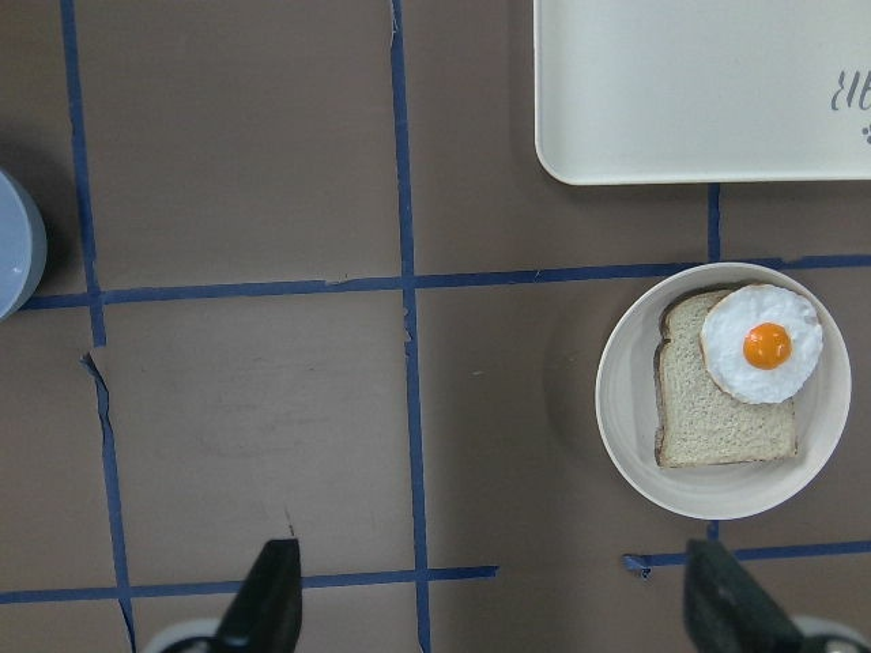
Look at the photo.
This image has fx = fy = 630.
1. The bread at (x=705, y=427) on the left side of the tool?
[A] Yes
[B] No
B
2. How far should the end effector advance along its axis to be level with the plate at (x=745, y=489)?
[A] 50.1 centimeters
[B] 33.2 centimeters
B
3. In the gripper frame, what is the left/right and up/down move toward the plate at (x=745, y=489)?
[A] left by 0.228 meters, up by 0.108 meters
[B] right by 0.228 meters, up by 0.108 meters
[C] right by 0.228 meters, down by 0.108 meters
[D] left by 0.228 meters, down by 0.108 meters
C
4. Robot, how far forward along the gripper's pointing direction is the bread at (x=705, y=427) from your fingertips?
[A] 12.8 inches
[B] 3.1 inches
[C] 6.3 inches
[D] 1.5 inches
A
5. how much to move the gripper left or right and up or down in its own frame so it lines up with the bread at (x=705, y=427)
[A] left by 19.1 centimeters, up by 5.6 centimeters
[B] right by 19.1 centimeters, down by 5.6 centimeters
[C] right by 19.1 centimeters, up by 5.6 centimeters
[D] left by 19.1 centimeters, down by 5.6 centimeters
B
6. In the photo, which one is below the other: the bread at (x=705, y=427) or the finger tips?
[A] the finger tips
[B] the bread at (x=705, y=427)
A
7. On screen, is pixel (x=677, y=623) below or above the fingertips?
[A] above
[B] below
B
